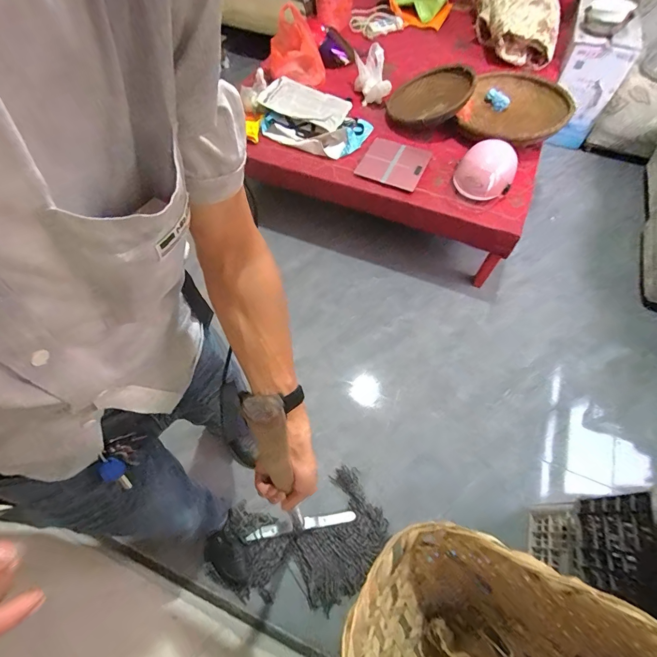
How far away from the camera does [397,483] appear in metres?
1.270

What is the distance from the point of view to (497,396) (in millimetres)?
1444

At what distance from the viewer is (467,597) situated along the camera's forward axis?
82.4cm

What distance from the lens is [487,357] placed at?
5.026 ft

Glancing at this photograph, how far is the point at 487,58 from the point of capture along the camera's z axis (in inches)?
81.33

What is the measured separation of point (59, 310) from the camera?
235mm

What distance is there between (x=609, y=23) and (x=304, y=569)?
113.96 inches

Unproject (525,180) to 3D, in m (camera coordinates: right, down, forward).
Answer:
(0.874, -0.659, 1.572)

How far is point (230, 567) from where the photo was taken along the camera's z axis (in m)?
1.107

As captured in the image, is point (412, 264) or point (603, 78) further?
point (603, 78)

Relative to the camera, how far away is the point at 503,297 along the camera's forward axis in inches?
67.63

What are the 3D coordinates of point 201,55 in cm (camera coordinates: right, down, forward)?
(-7.7, -16.6, 21.5)

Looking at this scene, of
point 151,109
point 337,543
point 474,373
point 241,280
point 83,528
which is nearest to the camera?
point 151,109

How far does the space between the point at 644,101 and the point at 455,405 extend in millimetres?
2109

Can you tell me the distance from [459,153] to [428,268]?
1.668ft

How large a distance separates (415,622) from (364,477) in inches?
20.33

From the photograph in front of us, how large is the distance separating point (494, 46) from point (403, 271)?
1.469m

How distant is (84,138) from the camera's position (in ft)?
0.642

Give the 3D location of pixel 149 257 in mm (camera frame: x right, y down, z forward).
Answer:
(-123, -49, 242)

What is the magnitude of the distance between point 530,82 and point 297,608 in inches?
94.37

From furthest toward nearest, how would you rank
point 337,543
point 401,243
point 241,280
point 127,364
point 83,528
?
1. point 401,243
2. point 337,543
3. point 83,528
4. point 241,280
5. point 127,364

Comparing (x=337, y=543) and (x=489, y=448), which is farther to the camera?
(x=489, y=448)

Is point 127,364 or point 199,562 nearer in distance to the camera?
point 127,364
